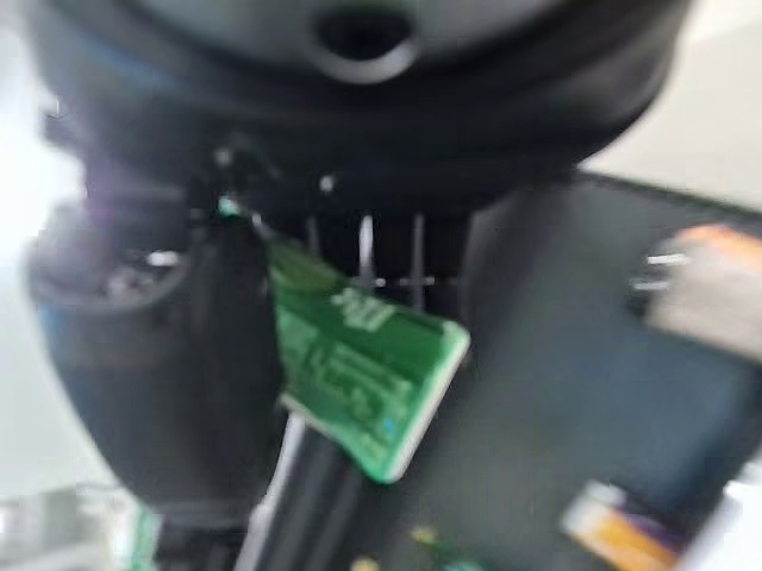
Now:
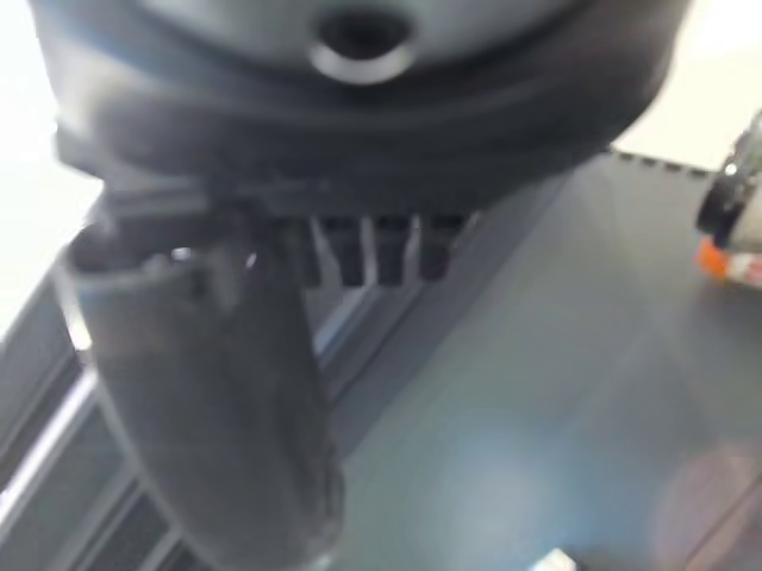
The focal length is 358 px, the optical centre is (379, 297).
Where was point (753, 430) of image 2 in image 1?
[706, 387]
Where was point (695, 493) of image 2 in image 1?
[672, 428]
